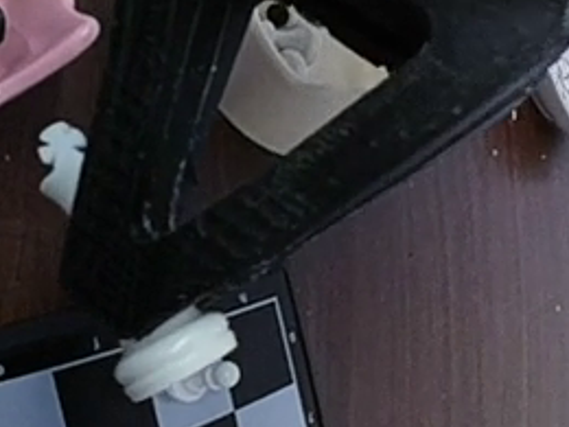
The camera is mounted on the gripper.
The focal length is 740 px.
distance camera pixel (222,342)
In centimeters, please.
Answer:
11.1 cm
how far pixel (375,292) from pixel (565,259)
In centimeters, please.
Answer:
25.1 cm
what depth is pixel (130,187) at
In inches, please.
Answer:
4.0 in
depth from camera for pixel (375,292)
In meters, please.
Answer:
0.344 m
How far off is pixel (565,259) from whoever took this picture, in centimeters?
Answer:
53.1 cm
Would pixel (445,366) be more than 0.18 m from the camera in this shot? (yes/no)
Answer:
yes
